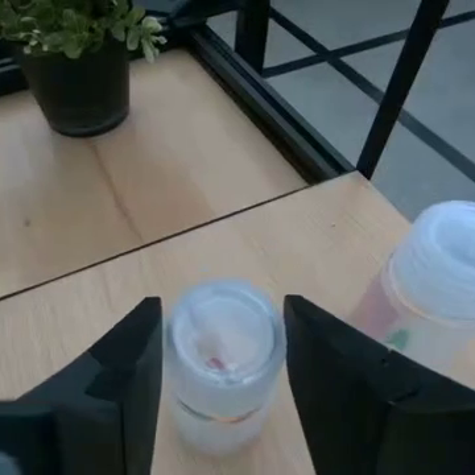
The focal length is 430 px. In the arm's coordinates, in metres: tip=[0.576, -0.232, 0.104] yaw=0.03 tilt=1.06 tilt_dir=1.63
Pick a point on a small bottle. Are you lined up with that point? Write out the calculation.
Small bottle: pixel (459, 268)
Where the gripper would land if lowered vertically: (219, 311)
Offset right in the picture ≈ 0.065 m
Offset up in the picture ≈ 0.011 m
Picture right, in the arm's axes = (cos(yaw), sin(yaw)) = (cos(0.03), sin(0.03)) = (1.000, 0.030)
Picture up, in the arm's axes = (-sin(yaw), cos(yaw)) = (-0.030, 1.000)
Move = offset right × picture right + offset up × picture up = 0.065 × (1.000, 0.030) + 0.011 × (-0.030, 1.000) = (0.065, 0.013) m
Goal = tip + move = (0.576, -0.232) + (0.065, 0.013) = (0.641, -0.219) m
Distance to move = √(0.065² + 0.013²) = 0.066 m
Lined up (within 0.02 m)? 0.066 ≥ 0.02, so no
